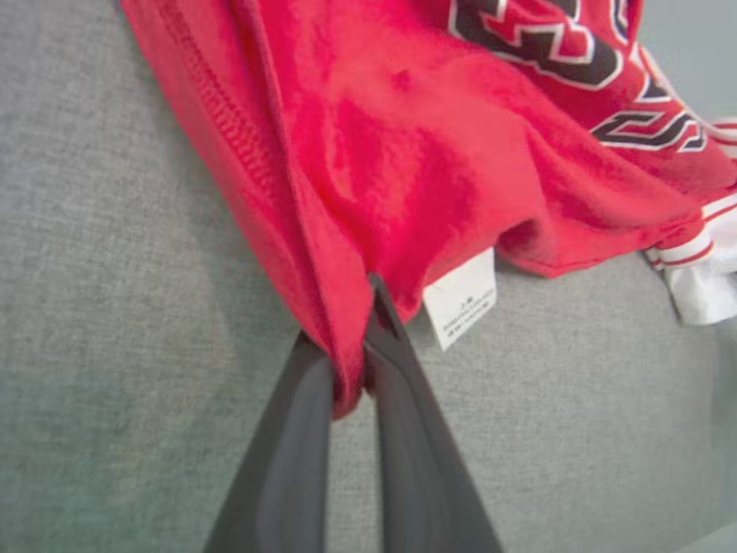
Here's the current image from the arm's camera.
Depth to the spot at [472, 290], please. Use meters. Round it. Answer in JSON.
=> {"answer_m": 0.14}
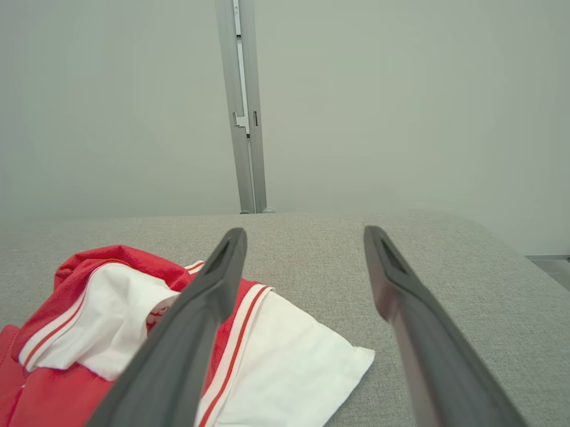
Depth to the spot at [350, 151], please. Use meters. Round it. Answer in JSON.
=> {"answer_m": 0.75}
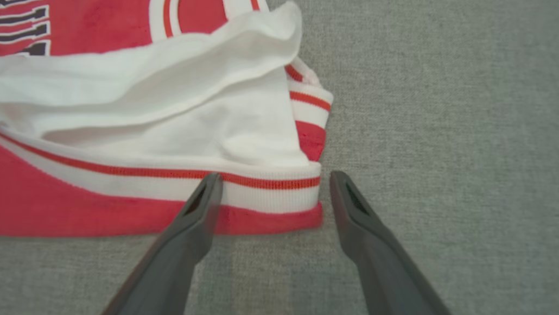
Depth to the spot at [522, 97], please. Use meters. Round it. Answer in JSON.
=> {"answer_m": 0.13}
